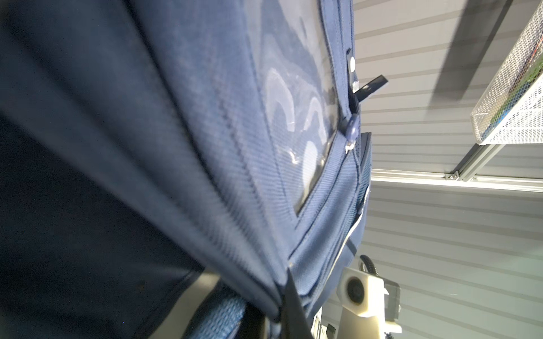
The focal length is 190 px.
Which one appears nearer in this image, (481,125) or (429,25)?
(429,25)

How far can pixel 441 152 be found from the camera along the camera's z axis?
0.655 m

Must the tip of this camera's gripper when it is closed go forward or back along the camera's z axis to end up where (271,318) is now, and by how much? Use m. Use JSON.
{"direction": "back", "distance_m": 0.022}

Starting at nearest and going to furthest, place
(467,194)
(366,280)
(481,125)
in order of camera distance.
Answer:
(366,280) < (481,125) < (467,194)

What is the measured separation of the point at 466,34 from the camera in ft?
1.198

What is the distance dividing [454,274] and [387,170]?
39.2cm

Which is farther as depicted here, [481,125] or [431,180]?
[431,180]

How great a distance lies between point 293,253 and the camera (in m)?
0.107

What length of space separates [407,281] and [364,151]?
72.5 cm

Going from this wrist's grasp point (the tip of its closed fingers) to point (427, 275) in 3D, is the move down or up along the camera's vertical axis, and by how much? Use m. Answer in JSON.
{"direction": "down", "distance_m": 0.292}

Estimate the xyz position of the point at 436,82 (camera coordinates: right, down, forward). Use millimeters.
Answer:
(397, -196, 457)

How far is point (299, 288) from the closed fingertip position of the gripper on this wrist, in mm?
28

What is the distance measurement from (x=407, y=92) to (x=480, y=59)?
133 mm

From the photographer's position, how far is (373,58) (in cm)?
45.0

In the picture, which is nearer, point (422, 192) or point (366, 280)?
point (366, 280)

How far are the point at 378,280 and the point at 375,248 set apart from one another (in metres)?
0.695

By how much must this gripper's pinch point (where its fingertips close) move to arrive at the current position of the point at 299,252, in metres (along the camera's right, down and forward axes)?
(0.017, -0.005, 0.019)

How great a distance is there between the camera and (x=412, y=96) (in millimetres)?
503

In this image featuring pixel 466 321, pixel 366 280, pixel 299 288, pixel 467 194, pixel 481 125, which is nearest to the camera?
pixel 299 288

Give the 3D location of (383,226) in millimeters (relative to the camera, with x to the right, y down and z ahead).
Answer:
(454, 219, 768)

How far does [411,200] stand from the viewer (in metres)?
0.769

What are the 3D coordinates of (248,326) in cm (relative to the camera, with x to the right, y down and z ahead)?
(-0.8, 4.7, 6.1)

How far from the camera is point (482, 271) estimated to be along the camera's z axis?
61.0cm

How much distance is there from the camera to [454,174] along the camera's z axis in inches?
28.50

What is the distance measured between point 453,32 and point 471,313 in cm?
74.2

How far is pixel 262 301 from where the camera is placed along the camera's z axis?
0.241 feet

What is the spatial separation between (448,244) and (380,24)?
718 millimetres
